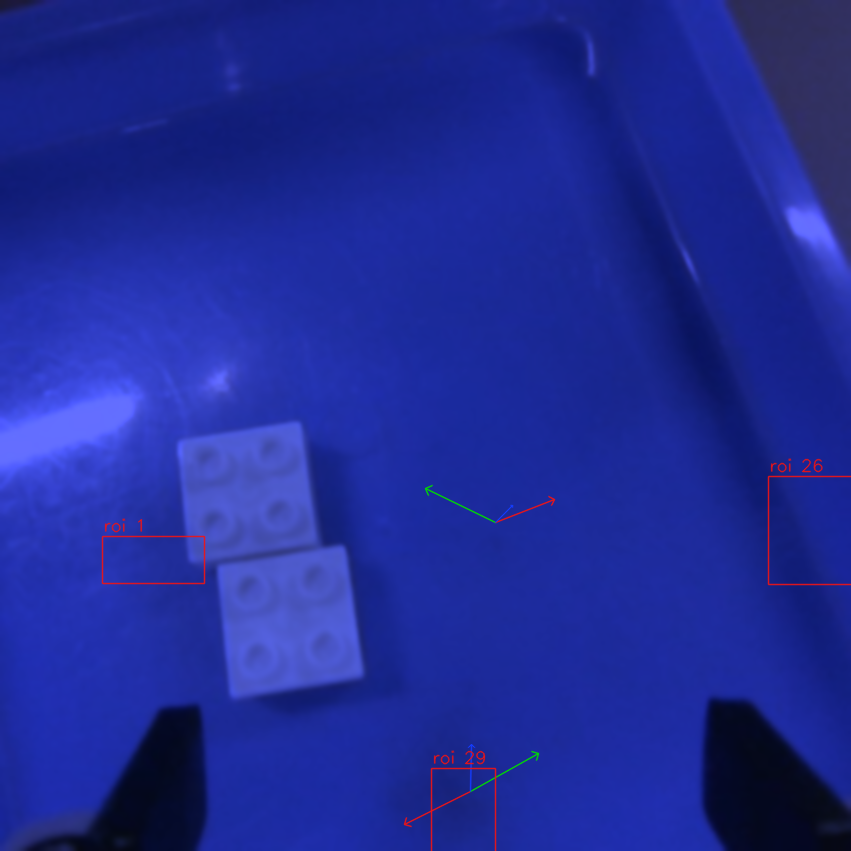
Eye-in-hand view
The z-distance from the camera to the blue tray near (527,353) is 9.2 inches.
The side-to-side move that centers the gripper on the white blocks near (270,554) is 1.6 inches to the left.
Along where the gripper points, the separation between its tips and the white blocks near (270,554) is 1.7 inches.
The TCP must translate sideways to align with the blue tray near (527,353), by 1.1 inches to the right.
